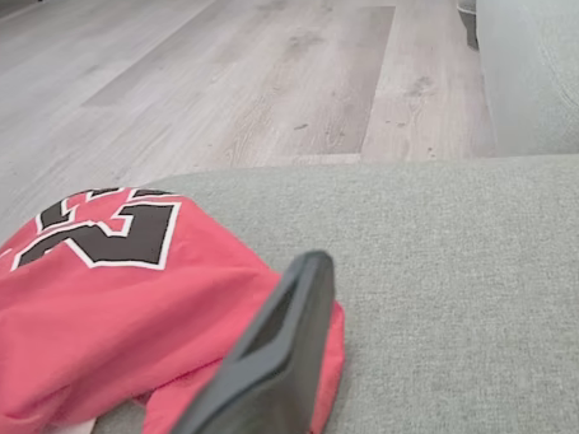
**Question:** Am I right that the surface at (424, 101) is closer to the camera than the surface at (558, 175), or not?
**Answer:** no

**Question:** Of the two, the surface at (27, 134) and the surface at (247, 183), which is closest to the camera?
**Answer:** The surface at (247, 183) is nearer.

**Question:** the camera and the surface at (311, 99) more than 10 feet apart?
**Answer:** no

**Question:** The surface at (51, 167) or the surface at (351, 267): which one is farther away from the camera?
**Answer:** The surface at (51, 167) is the more distant one.

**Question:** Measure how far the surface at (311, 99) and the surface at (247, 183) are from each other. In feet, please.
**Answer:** I'd say 3.8 feet.

